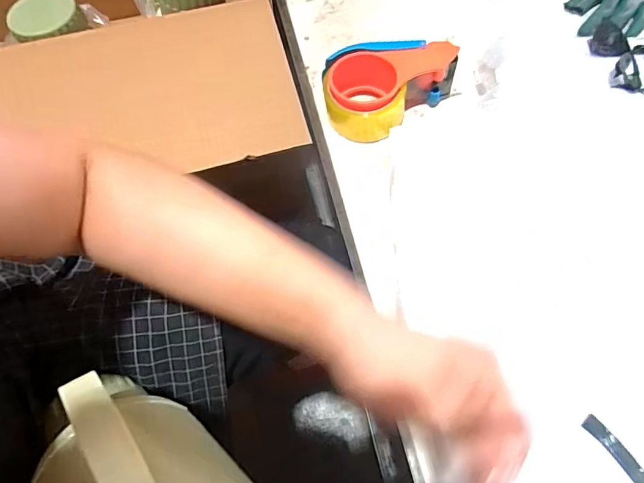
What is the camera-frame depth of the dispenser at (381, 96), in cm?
53.7
